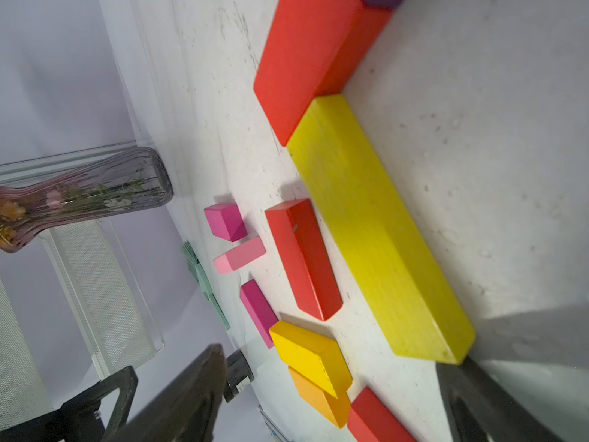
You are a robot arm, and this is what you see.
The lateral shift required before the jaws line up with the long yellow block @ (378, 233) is 0.015 meters to the right.
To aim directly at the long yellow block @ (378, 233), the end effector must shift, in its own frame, up.
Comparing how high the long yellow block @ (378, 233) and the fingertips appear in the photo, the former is higher.
